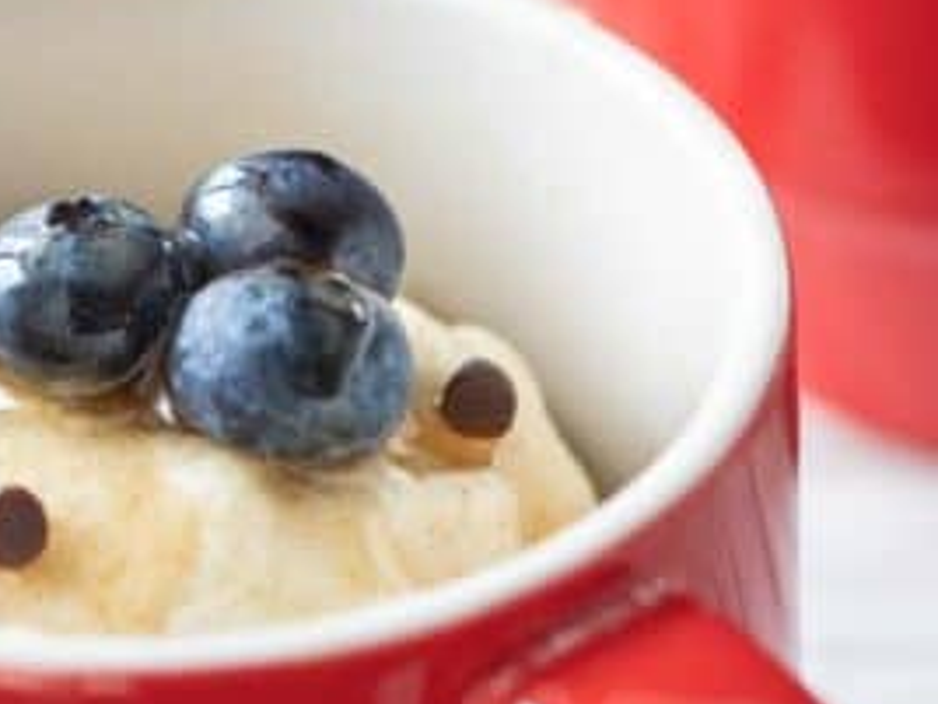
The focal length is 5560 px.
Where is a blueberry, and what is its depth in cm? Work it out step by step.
Position in the image: (292, 366)
Edge pixels: (173, 348), (411, 383)
Apparent size = sqrt((411 - 173)**2 + (383 - 348)**2) = 241 px
Physical size ~ 1.7 cm
Distance from the camera = focal length * physical size / apparent size = 5560 * 1.7 / 241 = 39.2 cm
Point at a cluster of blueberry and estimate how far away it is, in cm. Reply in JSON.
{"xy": [215, 306], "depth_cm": 39.1}
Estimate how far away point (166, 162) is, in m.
0.441
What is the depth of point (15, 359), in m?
0.400
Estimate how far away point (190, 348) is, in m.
0.393
